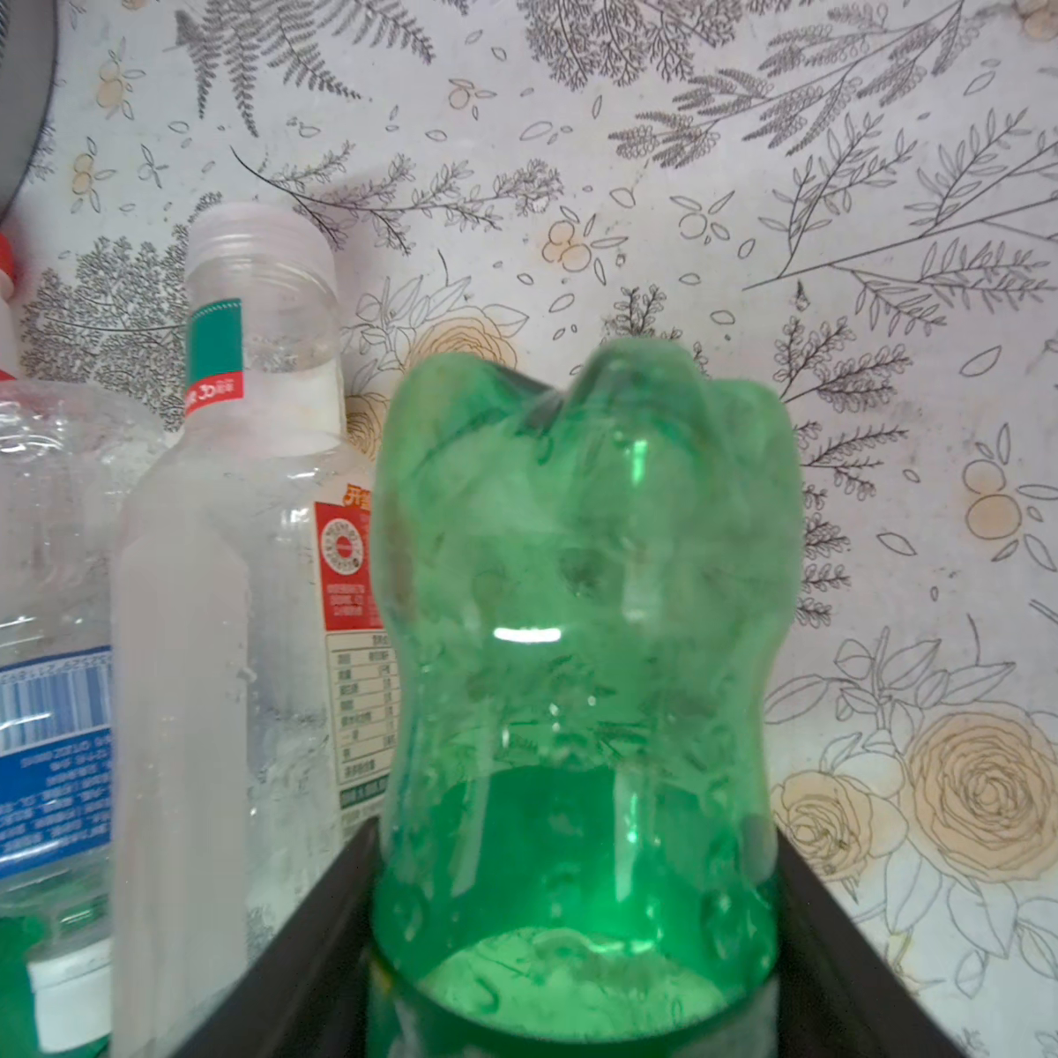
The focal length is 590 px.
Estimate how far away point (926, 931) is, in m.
0.148
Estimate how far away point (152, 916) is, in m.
0.126
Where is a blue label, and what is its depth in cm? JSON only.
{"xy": [12, 729], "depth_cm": 14.2}
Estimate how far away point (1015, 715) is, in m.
0.149
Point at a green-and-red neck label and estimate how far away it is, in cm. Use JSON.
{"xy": [212, 332], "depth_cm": 15.7}
